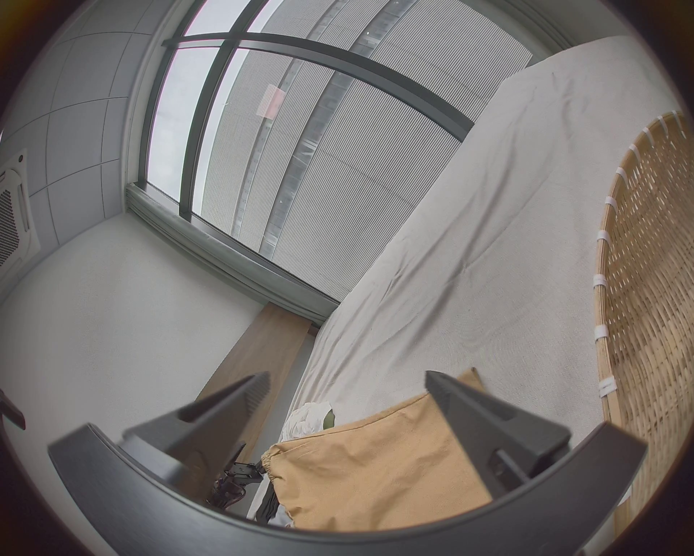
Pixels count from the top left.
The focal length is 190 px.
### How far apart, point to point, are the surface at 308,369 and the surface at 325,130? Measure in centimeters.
roughly 138.1 centimeters

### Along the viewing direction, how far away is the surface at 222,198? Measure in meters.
roughly 1.222 meters

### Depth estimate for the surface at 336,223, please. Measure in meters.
roughly 1.140 meters

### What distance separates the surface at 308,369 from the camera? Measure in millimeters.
roughly 1049 millimeters

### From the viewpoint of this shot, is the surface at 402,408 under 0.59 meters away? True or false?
true

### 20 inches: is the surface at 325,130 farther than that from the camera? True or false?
true

